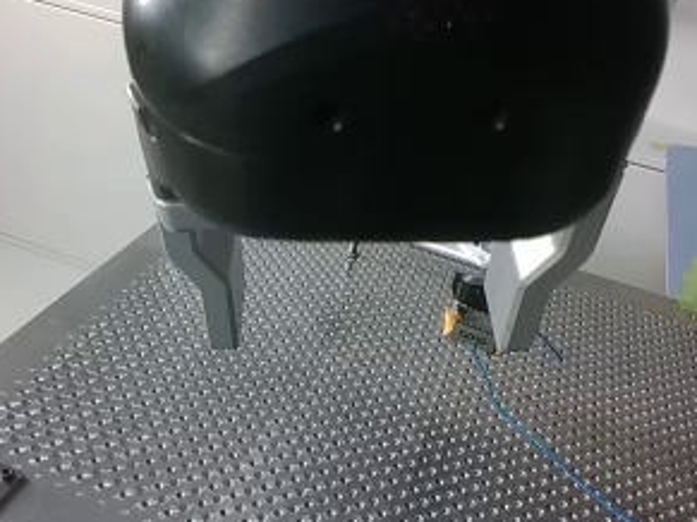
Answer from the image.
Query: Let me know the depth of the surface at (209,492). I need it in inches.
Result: 23.5in
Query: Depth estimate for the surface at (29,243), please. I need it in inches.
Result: 78.0in
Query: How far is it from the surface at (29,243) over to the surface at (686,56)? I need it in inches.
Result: 64.7in
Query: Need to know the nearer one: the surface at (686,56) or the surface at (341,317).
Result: the surface at (341,317)
